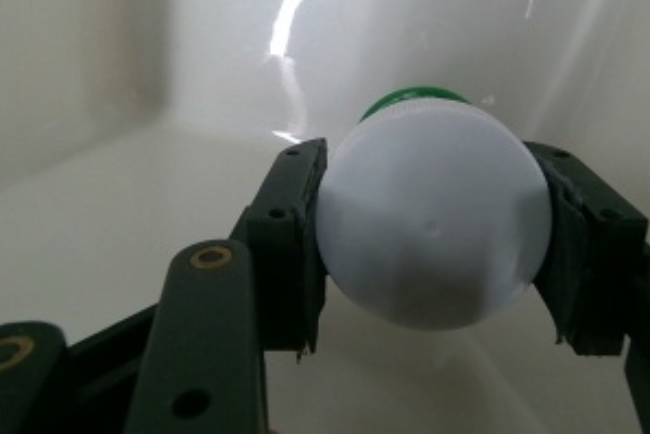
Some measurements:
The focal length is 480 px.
**Is the white bottle at <435, 206>'s width bigger than 30 mm?**
yes

**Say the depth of the white bottle at <435, 206>. Report lengths in millimeters.**
85 mm

